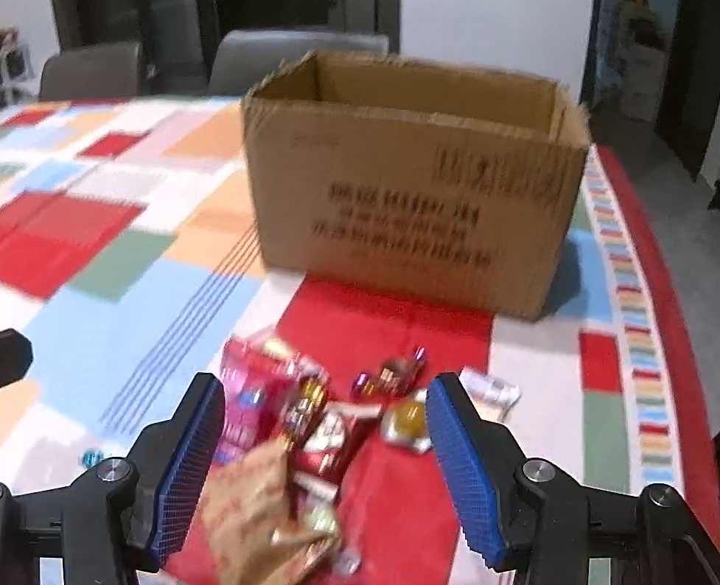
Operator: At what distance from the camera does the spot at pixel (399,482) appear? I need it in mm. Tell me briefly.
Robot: It's roughly 249 millimetres from the lens.
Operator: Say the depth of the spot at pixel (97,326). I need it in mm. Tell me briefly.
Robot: 330 millimetres.
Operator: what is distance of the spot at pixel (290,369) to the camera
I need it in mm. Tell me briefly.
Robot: The spot at pixel (290,369) sits about 284 millimetres away.
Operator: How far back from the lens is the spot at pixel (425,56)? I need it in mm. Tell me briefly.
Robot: Around 1302 millimetres.
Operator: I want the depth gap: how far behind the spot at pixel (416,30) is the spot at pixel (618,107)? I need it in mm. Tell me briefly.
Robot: That's about 1663 millimetres.
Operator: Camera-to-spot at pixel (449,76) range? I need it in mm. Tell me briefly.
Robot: 365 millimetres.
